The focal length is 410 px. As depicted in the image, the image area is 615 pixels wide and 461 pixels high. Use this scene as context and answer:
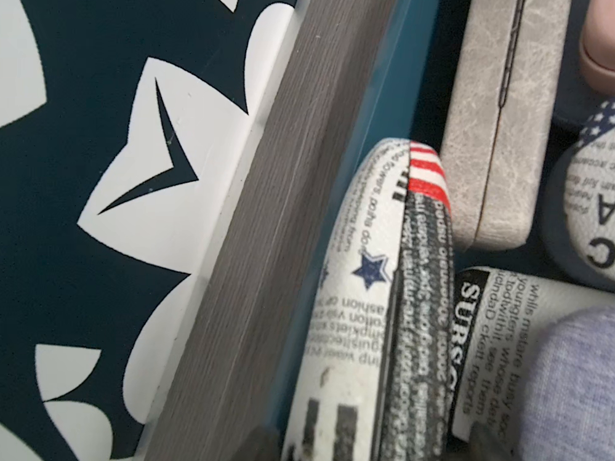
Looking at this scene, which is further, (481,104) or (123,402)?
(123,402)

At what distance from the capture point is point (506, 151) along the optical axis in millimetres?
123

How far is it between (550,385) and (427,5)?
15.2cm

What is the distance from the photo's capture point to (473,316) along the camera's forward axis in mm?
144

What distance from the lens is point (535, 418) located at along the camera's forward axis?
0.099 m

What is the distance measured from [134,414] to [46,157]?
160 millimetres

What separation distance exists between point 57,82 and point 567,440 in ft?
0.878

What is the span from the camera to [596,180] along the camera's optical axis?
108 mm

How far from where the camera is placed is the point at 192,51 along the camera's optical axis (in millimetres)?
289

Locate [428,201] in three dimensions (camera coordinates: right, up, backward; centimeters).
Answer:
(3.0, 0.7, -9.7)

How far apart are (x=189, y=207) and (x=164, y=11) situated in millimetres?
119

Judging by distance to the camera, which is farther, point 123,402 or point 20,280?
point 123,402

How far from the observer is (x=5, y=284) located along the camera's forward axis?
23.3 cm

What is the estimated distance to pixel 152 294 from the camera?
0.291 metres

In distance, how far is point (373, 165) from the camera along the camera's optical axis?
103 millimetres

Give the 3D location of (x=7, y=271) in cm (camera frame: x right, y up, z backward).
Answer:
(-14.9, -1.9, -23.2)

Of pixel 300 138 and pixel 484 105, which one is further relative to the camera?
pixel 300 138
